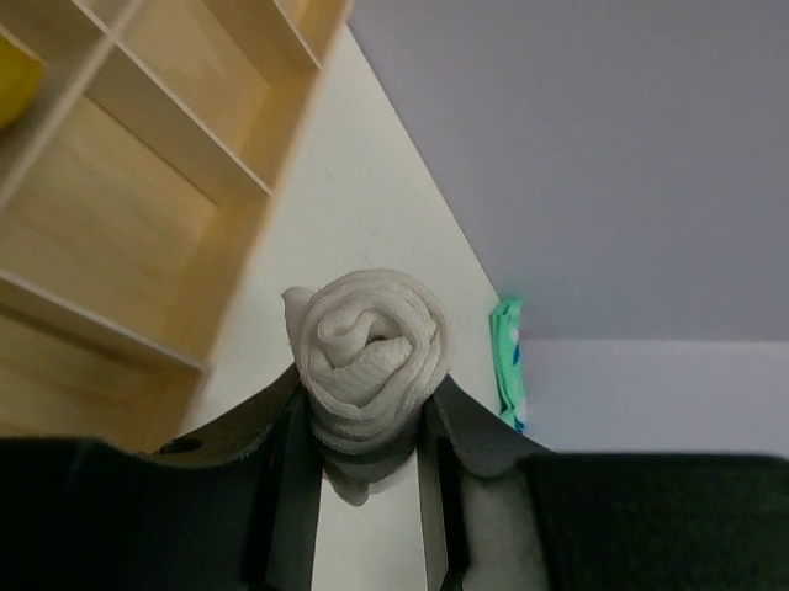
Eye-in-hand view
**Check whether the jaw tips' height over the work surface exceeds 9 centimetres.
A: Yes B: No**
A

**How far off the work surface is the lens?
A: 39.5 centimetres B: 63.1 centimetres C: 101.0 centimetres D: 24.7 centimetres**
D

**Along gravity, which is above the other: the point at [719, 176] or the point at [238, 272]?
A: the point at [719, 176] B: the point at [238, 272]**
A

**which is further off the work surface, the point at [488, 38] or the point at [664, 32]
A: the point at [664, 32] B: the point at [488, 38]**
A

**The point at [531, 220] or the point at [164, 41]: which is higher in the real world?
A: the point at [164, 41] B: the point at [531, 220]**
B

